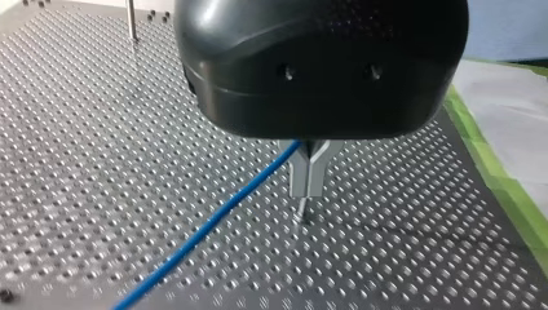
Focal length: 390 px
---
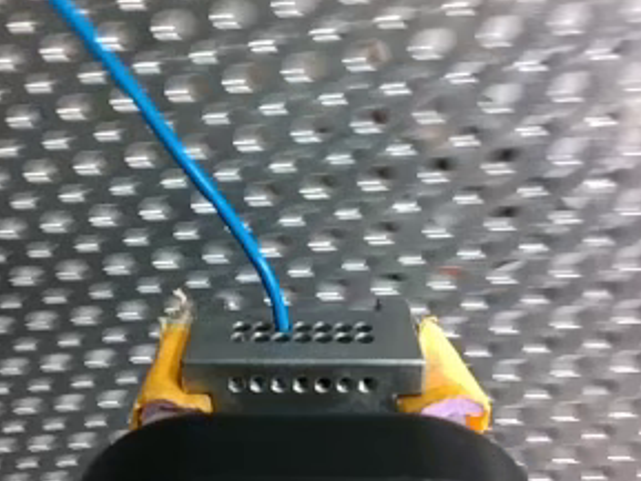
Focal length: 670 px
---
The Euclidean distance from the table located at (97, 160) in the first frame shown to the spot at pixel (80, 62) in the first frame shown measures 25.4 cm.
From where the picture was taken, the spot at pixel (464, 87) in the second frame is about 21.3 cm away.
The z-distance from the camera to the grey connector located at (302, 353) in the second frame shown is 11.4 cm.
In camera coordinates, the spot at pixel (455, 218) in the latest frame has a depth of 23.0 cm.
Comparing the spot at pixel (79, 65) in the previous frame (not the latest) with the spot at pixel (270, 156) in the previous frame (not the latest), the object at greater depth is the spot at pixel (79, 65) in the previous frame (not the latest).
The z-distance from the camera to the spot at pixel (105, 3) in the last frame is 21.5 cm.
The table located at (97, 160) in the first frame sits 45.4 cm from the camera.
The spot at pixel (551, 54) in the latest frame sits 20.6 cm from the camera.
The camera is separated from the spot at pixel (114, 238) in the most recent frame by 24.8 cm.
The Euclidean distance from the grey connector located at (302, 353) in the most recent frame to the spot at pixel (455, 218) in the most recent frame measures 12.8 cm.
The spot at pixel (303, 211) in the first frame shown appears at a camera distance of 41.7 cm.
